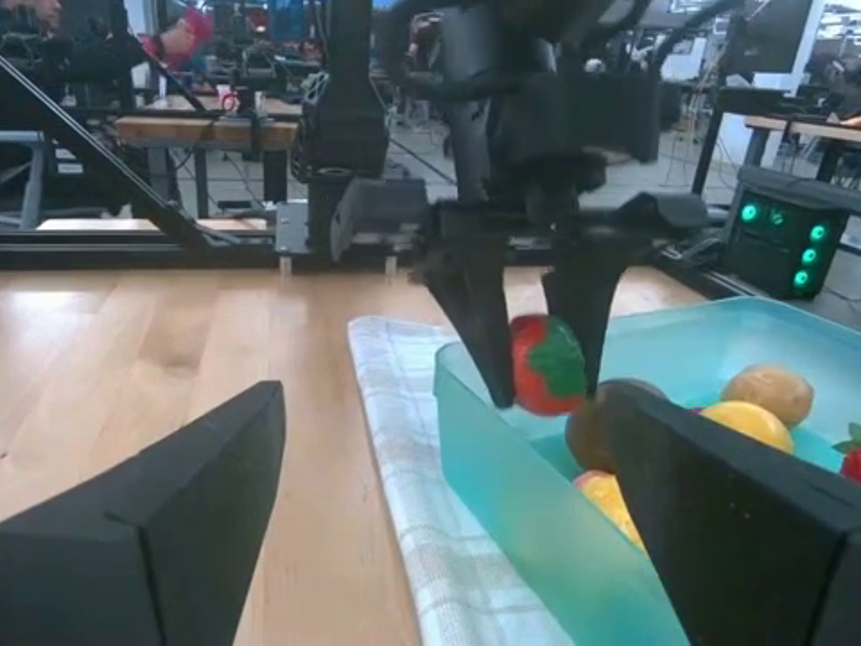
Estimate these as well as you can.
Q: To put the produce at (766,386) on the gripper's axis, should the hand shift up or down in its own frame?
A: Down
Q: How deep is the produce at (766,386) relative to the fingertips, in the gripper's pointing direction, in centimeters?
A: Approx. 20.4cm
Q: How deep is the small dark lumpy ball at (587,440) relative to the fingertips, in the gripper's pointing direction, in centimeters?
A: Approx. 14.9cm
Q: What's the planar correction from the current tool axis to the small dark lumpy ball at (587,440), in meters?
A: 0.089m to the right / 0.101m down
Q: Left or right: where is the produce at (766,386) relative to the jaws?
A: Right
